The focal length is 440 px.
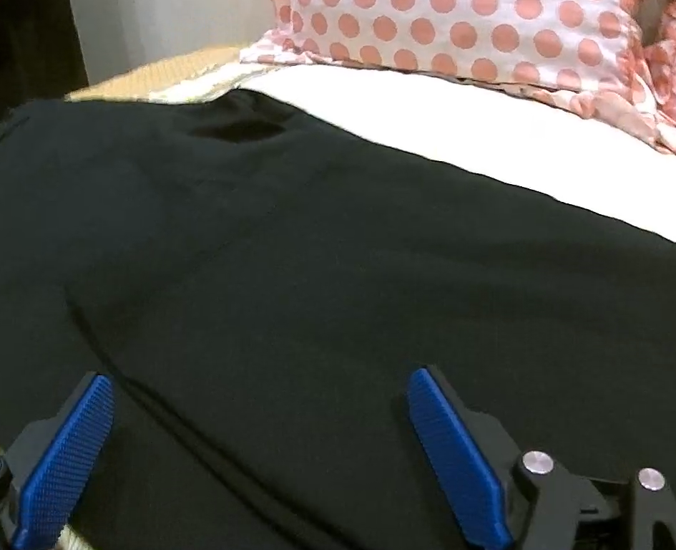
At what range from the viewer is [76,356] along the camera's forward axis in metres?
0.14

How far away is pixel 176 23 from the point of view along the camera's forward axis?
0.74 m

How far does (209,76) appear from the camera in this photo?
1.588 feet

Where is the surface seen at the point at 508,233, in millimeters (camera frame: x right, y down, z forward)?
(79, -18, 191)

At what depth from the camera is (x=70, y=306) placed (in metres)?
0.15

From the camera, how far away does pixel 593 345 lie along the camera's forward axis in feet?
0.47

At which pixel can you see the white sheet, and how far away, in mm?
(513, 128), 324 mm

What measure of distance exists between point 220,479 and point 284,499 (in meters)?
0.02

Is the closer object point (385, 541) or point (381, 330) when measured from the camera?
point (385, 541)

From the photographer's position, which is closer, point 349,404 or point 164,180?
point 349,404

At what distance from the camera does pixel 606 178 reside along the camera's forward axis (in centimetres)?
26.3

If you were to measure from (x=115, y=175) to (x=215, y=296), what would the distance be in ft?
0.43

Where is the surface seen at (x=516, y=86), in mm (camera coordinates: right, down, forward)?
(186, -182, 388)

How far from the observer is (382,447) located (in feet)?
0.38

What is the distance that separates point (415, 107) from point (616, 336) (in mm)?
273

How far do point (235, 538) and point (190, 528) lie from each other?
0.039 ft

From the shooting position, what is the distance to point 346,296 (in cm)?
16.5

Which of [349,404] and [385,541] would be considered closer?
[385,541]
